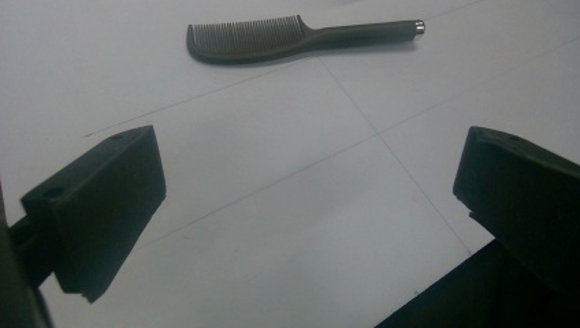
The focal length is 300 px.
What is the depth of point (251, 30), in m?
0.269
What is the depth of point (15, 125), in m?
0.201
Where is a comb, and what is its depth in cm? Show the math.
Location: (255, 41)
Endpoints: (188, 46), (425, 25)
Apparent size = √((425 - 188)² + (46 - 25)²) = 238 px
Real size ≈ 21.5 cm
Depth = focal length × real size / apparent size = 300 × 21.5 / 238 = 27.1 cm
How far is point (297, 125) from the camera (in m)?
0.230
